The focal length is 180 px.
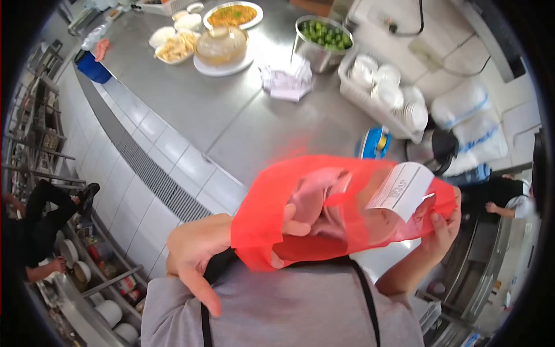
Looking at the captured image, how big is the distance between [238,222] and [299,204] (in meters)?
0.20

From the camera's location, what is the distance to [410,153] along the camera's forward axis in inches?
17.06

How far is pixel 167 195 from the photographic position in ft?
3.83

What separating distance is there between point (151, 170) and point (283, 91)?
4.094 ft

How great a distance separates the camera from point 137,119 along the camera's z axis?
3.851 ft

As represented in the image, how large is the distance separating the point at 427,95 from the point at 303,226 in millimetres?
609

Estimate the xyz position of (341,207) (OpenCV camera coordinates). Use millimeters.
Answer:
(100, 50, 245)

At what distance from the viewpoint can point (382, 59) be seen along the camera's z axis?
40.0 centimetres

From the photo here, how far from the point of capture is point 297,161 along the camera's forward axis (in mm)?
305

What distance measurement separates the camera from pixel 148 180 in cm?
115.4

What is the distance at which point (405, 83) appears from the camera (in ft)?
1.34

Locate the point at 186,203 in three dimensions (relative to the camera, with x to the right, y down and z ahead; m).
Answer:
(-0.624, 0.218, 1.163)

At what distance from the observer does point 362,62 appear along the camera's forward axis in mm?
409

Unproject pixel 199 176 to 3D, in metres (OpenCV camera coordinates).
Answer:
(-0.537, 0.022, 1.211)

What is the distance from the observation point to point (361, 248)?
20.5cm
